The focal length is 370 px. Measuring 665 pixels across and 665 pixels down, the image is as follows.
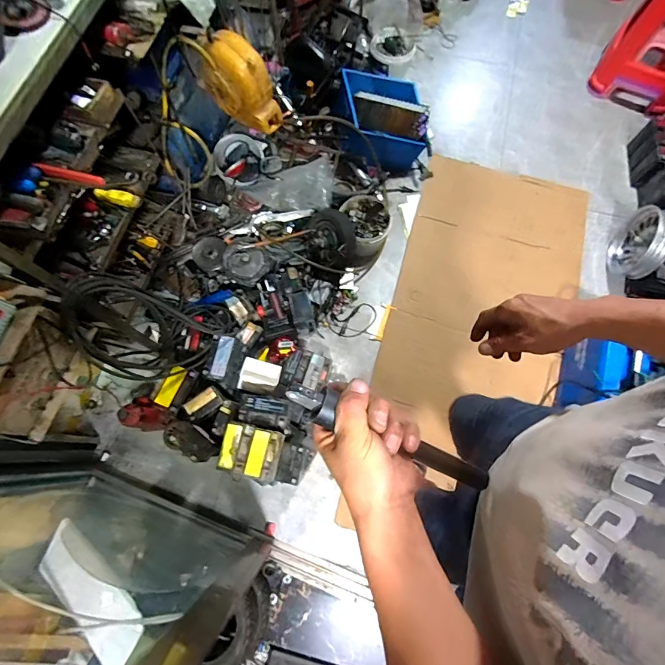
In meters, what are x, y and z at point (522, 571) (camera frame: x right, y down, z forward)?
(0.157, 0.197, 0.308)

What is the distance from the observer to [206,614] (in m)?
0.960

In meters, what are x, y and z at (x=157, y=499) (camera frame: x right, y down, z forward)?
(-0.573, 0.549, 1.224)

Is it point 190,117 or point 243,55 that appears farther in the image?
point 190,117

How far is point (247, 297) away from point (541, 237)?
49.46 inches

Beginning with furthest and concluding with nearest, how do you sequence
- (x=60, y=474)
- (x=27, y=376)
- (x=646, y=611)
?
(x=60, y=474), (x=27, y=376), (x=646, y=611)

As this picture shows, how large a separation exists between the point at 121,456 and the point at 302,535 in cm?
69.3

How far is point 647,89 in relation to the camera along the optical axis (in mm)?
1756

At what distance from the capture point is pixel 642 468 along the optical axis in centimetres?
24.8

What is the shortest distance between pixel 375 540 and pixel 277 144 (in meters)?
1.679

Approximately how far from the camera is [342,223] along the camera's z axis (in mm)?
1442

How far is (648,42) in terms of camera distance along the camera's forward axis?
1.611m

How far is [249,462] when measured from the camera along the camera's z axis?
3.277ft

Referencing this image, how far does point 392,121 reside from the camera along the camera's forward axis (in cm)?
154.3

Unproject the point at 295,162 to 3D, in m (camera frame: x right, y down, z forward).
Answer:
(-0.164, -0.754, 1.656)

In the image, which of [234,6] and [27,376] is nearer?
[27,376]

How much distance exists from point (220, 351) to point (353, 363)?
0.500m

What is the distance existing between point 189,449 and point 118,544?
1.219 feet

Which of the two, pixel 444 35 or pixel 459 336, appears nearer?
pixel 459 336

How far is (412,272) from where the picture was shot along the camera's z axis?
1526 millimetres

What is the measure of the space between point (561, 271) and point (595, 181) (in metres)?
0.496

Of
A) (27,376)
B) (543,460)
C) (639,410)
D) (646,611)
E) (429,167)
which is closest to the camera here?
(646,611)

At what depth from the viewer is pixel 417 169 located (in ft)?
5.458
